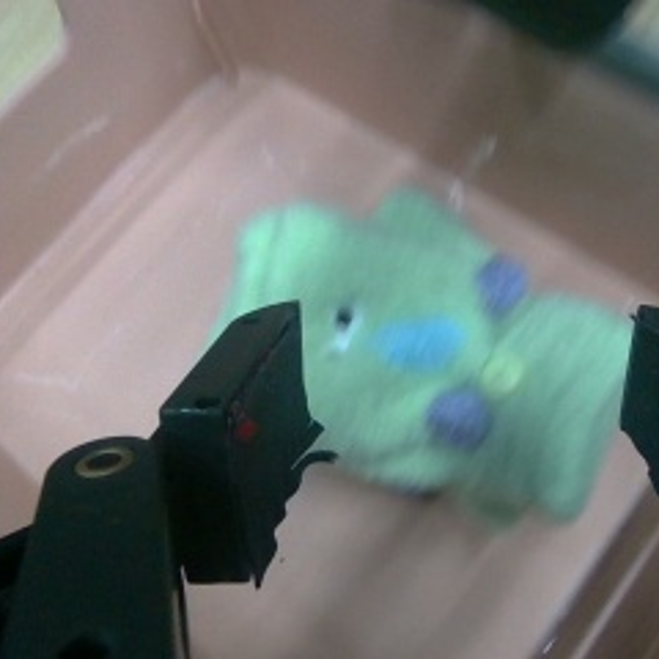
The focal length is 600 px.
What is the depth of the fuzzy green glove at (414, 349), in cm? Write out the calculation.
True size ≈ 11.0 cm
Opposite edges: (243, 244), (601, 464)
Size in the image = √((601 - 243)² + (464 - 244)²) = 420 px
Depth = focal length × true size / size in the image = 600 × 11.0 / 420 = 15.7 cm
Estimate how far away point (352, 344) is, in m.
0.146
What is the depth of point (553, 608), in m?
0.170
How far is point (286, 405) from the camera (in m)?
0.090
